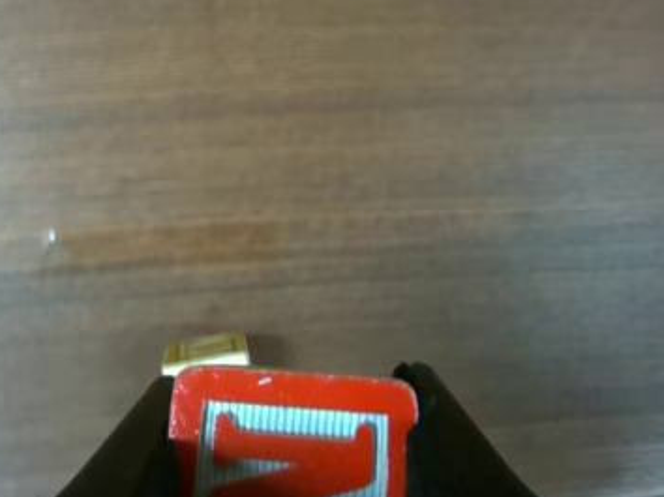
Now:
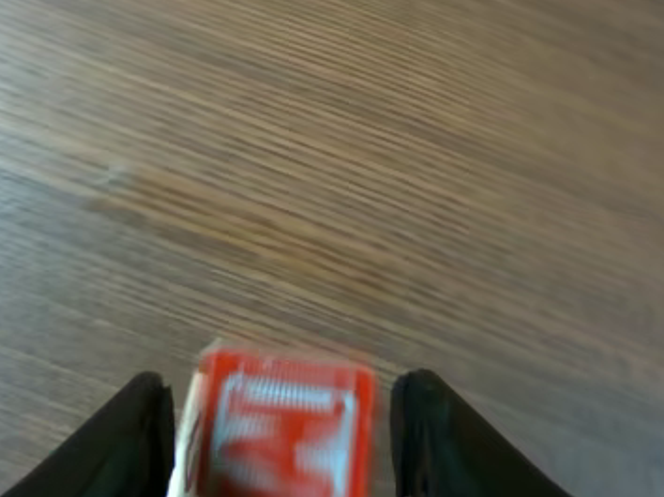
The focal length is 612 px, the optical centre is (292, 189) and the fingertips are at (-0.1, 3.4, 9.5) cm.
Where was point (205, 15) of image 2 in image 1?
[51, 89]
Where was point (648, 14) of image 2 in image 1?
out of view
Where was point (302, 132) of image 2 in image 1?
[167, 150]
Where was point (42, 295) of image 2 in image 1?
[40, 346]
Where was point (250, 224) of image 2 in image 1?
[158, 236]
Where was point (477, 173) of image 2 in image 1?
[310, 124]
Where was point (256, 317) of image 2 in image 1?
[190, 298]
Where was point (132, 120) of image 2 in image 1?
[37, 200]
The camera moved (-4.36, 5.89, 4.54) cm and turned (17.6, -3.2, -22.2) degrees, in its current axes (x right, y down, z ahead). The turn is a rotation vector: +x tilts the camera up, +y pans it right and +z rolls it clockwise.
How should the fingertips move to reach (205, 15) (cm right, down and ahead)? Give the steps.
In image 1: (51, 89)
Lens distortion: small
Without the rotation = (51, 89) rotated by (-17.6, 3.2, 22.2) degrees = (112, 200)
Shift in y = 200 - 15 = 185 px
Pixels from centre = 200 - 189 = 11 px
Depth = (focal length * move down - pixels from centre * move ahead) / shift = (612 * 5.89 - 11 * 4.54) / 185 = (3604.68 - 49.94) / 185 = 3554.74 / 185 = 19.2 cm
Right of the camera = (x - centre x) * depth / focal length = (205 - 292) * 19.2 / 612 = -2.7 cm
Down from the camera = (y - centre y) * depth / focal length = (15 - 189) * 19.2 / 612 = -5.5 cm
Offset = (right, down, depth) - fingertips = (-2.7, -5.5, 19.2) - (-0.1, 3.4, 9.5) = (-2.6, -8.9, 9.7) cm
Is that point where the fingertips would close? no
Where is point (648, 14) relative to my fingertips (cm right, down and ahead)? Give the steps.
In image 1: out of view, so can't triangulate
Estimated depth ≈ 21.6 cm
Right of the camera ≈ 12.7 cm
Down from the camera ≈ -6.3 cm
Offset = (right, down, depth) - fingertips = (12.7, -6.3, 21.6) - (-0.1, 3.4, 9.5) = (12.8, -9.7, 12.1) cm
Is that point where the fingertips would close? no
